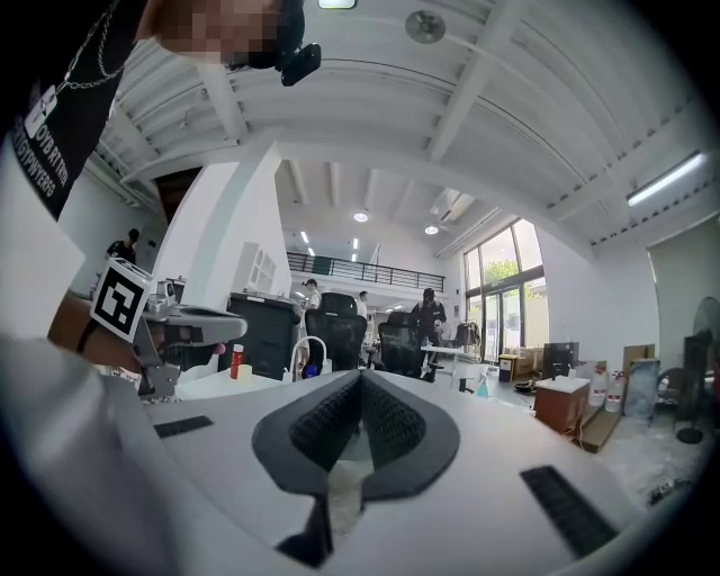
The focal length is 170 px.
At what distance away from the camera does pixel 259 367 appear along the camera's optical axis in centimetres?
106.1

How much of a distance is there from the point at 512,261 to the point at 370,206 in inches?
229.40

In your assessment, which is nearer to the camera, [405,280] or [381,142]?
[381,142]

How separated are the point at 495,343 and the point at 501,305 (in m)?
1.230

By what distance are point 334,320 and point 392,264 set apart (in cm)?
647.0

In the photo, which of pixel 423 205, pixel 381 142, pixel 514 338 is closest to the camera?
pixel 381 142

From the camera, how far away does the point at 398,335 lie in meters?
1.861

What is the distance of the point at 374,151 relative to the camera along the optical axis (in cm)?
125.3

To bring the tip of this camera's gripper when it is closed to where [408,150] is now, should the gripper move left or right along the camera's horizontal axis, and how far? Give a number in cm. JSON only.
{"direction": "right", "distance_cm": 44.5}

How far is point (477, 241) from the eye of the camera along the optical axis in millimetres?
5732

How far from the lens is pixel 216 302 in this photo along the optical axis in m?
0.940

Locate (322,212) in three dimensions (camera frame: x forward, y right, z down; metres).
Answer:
(7.225, -1.775, -3.342)

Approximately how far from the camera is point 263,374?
3.484 ft

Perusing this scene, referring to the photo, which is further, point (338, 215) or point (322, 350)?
point (338, 215)

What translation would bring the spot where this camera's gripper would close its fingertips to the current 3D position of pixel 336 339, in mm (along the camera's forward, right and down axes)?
(1189, -187, 368)

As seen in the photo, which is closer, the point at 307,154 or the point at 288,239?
the point at 307,154

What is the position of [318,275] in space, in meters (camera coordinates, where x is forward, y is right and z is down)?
(6.964, -1.782, -0.451)

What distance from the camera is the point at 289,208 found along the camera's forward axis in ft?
23.193

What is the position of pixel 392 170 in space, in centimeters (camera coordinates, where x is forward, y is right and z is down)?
(144.1, 29.4, -111.4)

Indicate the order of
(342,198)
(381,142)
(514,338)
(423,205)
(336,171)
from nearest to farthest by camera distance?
(381,142)
(514,338)
(336,171)
(423,205)
(342,198)

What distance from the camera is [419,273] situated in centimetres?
742.5

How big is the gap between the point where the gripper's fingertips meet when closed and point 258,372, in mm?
1336

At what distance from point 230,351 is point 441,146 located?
7.736 ft

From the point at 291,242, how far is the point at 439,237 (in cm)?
689.7

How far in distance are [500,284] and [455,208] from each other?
3.029m

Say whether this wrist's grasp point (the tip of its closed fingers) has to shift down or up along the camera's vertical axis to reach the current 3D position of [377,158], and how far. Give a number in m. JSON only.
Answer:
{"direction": "up", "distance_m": 1.211}

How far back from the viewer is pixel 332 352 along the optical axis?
1.287 metres
